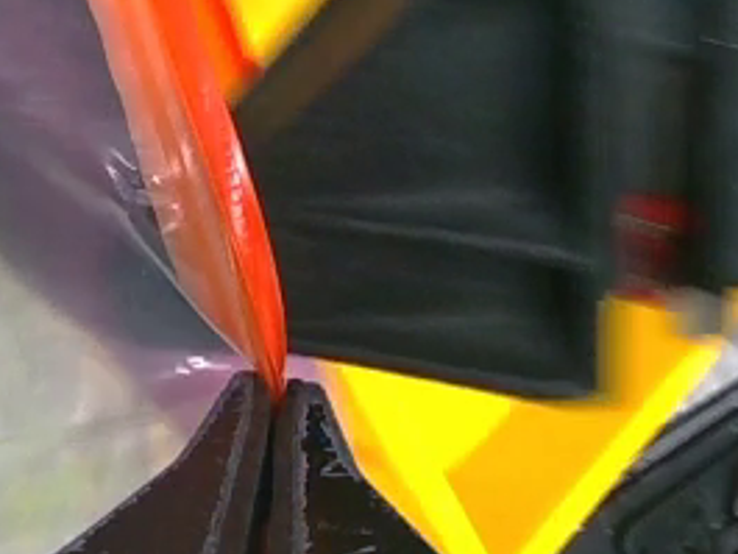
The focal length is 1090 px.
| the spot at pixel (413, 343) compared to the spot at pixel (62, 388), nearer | spot at pixel (413, 343) |
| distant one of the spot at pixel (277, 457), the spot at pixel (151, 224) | spot at pixel (151, 224) |
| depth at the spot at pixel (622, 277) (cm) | 14.6 |
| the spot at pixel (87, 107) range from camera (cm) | 15.1 |
